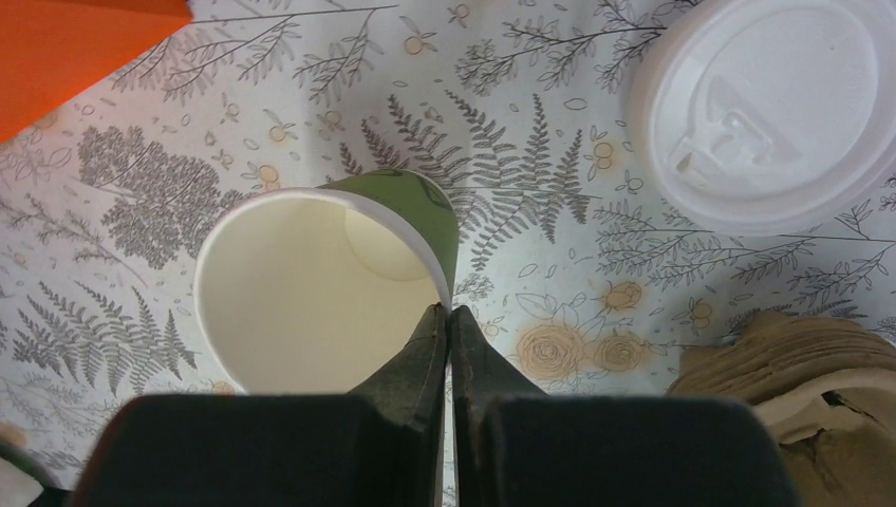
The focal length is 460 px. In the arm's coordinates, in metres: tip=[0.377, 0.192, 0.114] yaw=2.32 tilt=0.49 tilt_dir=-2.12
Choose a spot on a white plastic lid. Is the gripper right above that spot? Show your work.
White plastic lid: pixel (763, 97)
Where the gripper would land: (480, 212)
Error right in the image ≈ 0.110 m
Error up in the image ≈ 0.063 m
Image right, in the arm's axes = (cos(yaw), sin(yaw)) = (cos(2.32), sin(2.32)) = (-0.681, 0.732)
Image up, in the arm's axes = (-sin(yaw), cos(yaw)) = (-0.732, -0.681)
Move = error right × image right + error up × image up = 0.110 × (-0.681, 0.732) + 0.063 × (-0.732, -0.681) = (-0.121, 0.038) m
New position = tip + move = (0.377, 0.192) + (-0.121, 0.038) = (0.256, 0.230) m
Length of the move = √((-0.121)² + 0.038²) = 0.127 m
Lined up (within 0.02 m)? 0.127 ≥ 0.02, so no
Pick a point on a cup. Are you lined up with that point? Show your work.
Cup: pixel (324, 261)
Where the gripper would land: (480, 212)
Error right in the image ≈ -0.064 m
Error up in the image ≈ -0.006 m
Image right, in the arm's axes = (cos(yaw), sin(yaw)) = (cos(2.32), sin(2.32)) = (-0.681, 0.732)
Image up, in the arm's axes = (-sin(yaw), cos(yaw)) = (-0.732, -0.681)
Move = error right × image right + error up × image up = -0.064 × (-0.681, 0.732) + (-0.006) × (-0.732, -0.681) = (0.048, -0.043) m
New position = tip + move = (0.377, 0.192) + (0.048, -0.043) = (0.425, 0.149) m
Length of the move = √(0.048² + (-0.043)²) = 0.064 m
Lined up (within 0.02 m)? 0.064 ≥ 0.02, so no
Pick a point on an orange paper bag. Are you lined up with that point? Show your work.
Orange paper bag: pixel (70, 39)
Where the gripper would land: (480, 212)
Error right in the image ≈ -0.169 m
Error up in the image ≈ 0.087 m
Image right, in the arm's axes = (cos(yaw), sin(yaw)) = (cos(2.32), sin(2.32)) = (-0.681, 0.732)
Image up, in the arm's axes = (-sin(yaw), cos(yaw)) = (-0.732, -0.681)
Move = error right × image right + error up × image up = -0.169 × (-0.681, 0.732) + 0.087 × (-0.732, -0.681) = (0.051, -0.183) m
New position = tip + move = (0.377, 0.192) + (0.051, -0.183) = (0.428, 0.009) m
Length of the move = √(0.051² + (-0.183)²) = 0.190 m
Lined up (within 0.02 m)? 0.190 ≥ 0.02, so no
